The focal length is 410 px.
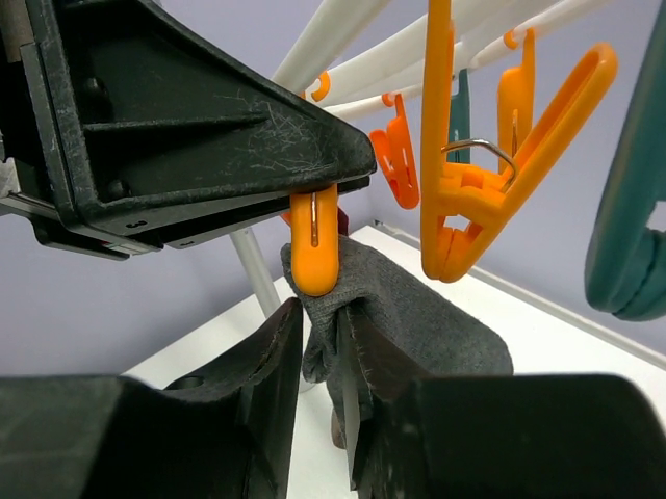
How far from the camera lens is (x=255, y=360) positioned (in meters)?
0.089

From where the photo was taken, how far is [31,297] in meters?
0.558

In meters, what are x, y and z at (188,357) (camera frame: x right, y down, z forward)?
(-0.223, 0.159, 0.624)

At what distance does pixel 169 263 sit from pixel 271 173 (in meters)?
0.586

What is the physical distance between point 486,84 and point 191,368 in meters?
0.555

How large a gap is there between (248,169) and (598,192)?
46.8cm

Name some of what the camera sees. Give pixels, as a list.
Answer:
- dark grey sock [416, 313]

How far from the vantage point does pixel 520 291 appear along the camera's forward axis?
60.7 centimetres

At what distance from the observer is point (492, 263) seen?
642 mm

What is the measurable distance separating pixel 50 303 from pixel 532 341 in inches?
25.83

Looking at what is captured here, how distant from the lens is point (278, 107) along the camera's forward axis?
11.8 centimetres

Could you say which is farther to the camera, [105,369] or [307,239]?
[105,369]

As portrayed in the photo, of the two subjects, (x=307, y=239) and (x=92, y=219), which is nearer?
(x=92, y=219)

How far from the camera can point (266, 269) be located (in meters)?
0.449

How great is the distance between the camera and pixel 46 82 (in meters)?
0.093

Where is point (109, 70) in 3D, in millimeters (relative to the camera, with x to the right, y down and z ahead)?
(-56, -46, 102)

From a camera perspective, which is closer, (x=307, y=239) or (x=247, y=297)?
(x=307, y=239)

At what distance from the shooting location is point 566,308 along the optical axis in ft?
1.844
